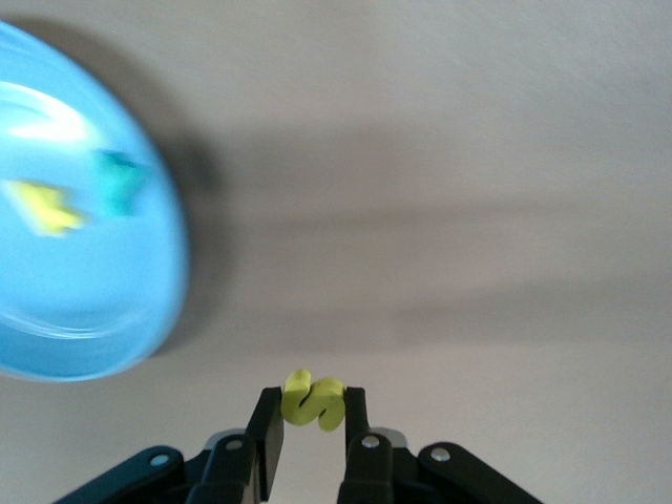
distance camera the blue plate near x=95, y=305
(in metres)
0.242 m

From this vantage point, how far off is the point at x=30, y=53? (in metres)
0.184 m

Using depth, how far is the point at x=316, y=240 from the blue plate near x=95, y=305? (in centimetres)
14.2 cm

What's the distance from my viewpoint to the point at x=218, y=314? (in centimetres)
24.1 cm

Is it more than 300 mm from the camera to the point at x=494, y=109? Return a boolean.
false

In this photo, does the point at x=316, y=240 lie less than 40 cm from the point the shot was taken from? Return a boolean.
true

